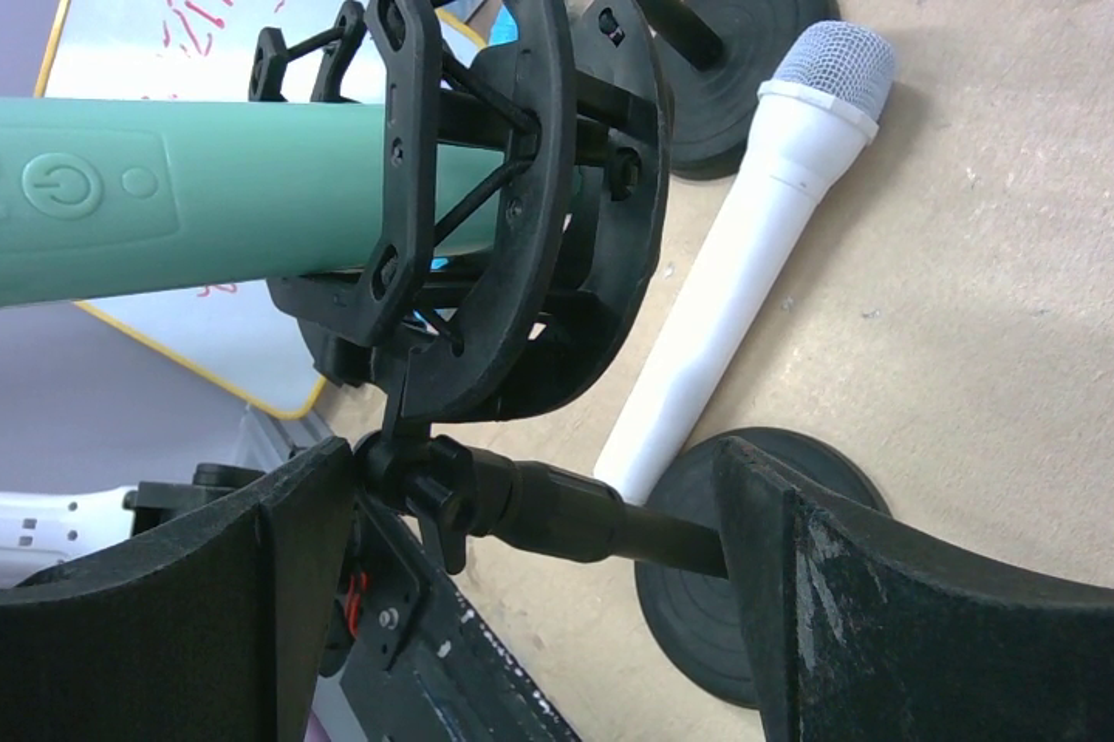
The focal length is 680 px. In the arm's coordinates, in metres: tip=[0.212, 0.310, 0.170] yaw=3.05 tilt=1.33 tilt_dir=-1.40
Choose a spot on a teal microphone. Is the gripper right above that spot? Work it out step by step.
Teal microphone: at (54, 200)
Where the gripper would land: (536, 450)
Offset right in the image ≈ -0.001 m
Offset up in the image ≈ 0.023 m
Image right, in the arm's axes = (cos(yaw), sin(yaw)) = (cos(3.05), sin(3.05)) = (-0.996, 0.091)
Image up, in the arm's axes = (-sin(yaw), cos(yaw)) = (-0.091, -0.996)
Move = offset right * image right + offset up * image up = -0.001 * (-0.996, 0.091) + 0.023 * (-0.091, -0.996) = (-0.001, -0.023) m
Target = tip + move = (0.212, 0.310) + (-0.001, -0.023) = (0.211, 0.287) m
Length of the move = sqrt((-0.001)^2 + (-0.023)^2) = 0.023 m
Lined up (within 0.02 m)? 0.023 >= 0.02, so no
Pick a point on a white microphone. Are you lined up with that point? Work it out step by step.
White microphone: at (823, 91)
Where the gripper would land: (536, 450)
Offset right in the image ≈ 0.032 m
Offset up in the image ≈ 0.149 m
Image right, in the arm's axes = (cos(yaw), sin(yaw)) = (cos(3.05), sin(3.05)) = (-0.996, 0.091)
Image up, in the arm's axes = (-sin(yaw), cos(yaw)) = (-0.091, -0.996)
Move = offset right * image right + offset up * image up = 0.032 * (-0.996, 0.091) + 0.149 * (-0.091, -0.996) = (-0.045, -0.145) m
Target = tip + move = (0.212, 0.310) + (-0.045, -0.145) = (0.167, 0.165) m
Length of the move = sqrt((-0.045)^2 + (-0.145)^2) = 0.152 m
Lined up (within 0.02 m)? 0.152 >= 0.02, so no
